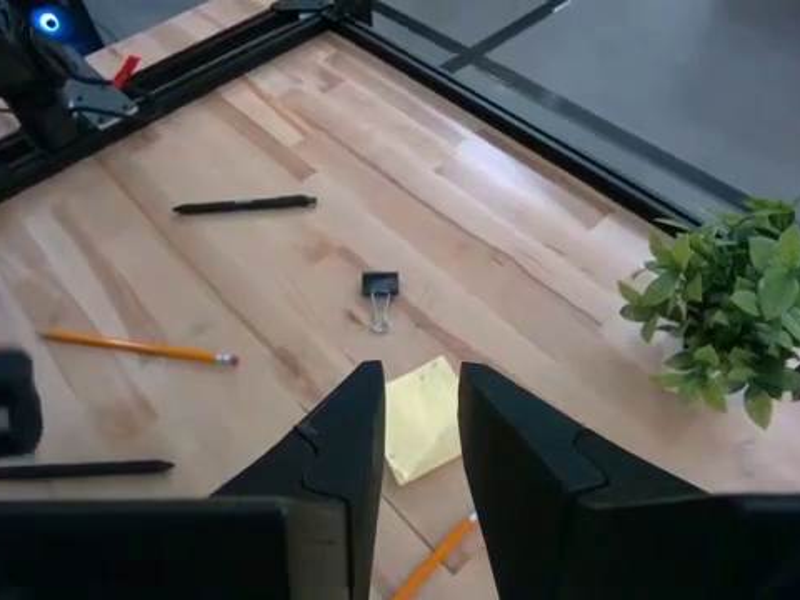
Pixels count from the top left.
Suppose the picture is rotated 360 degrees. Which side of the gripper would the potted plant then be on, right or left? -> right
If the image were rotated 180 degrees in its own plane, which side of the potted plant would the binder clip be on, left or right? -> right
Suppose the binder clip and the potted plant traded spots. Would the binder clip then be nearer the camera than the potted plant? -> yes
